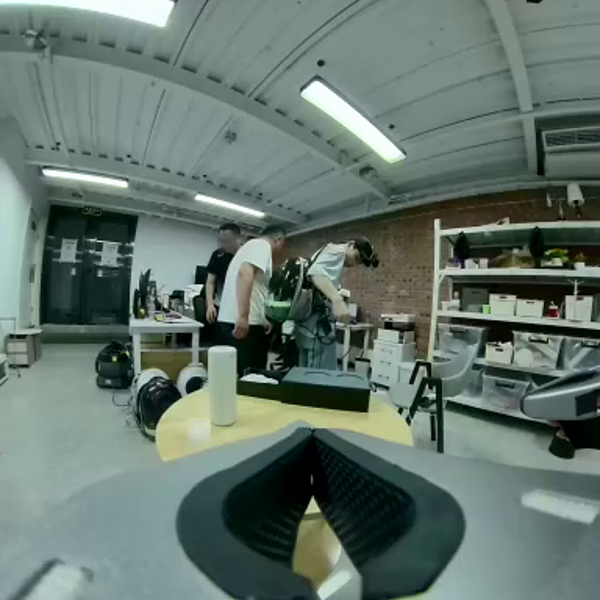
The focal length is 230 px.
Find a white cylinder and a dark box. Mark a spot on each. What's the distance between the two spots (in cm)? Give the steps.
White cylinder: at (221, 385), depth ≈ 47.4 cm
Dark box: at (305, 385), depth ≈ 62.9 cm
Offset across the image ≈ 18.4 cm
Depth offset = 62.9 - 47.4 = 15.5 cm
Straight-line distance = sqrt(offset across the image^2 + depth offset^2) = sqrt(18.4^2 + 15.5^2) = 24.1 cm
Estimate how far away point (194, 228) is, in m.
4.929
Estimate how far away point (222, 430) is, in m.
0.461
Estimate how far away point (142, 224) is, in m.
4.250
